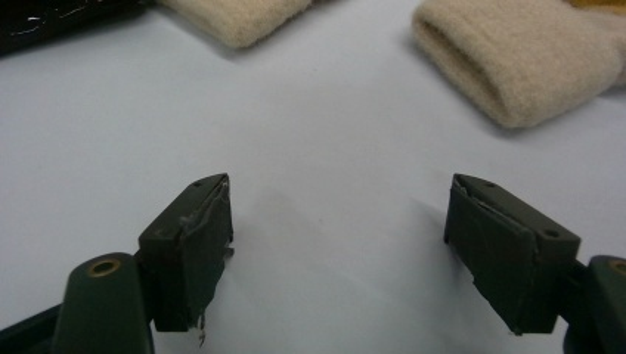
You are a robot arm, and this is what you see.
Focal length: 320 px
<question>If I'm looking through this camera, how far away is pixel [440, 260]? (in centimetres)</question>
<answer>That's 10.6 centimetres.</answer>
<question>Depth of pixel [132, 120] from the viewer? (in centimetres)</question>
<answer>It's roughly 13.2 centimetres from the lens.</answer>
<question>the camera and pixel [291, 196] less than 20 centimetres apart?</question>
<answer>yes</answer>
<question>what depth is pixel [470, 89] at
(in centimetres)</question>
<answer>It's about 13.3 centimetres away.</answer>
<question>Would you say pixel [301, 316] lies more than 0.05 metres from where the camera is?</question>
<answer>yes</answer>
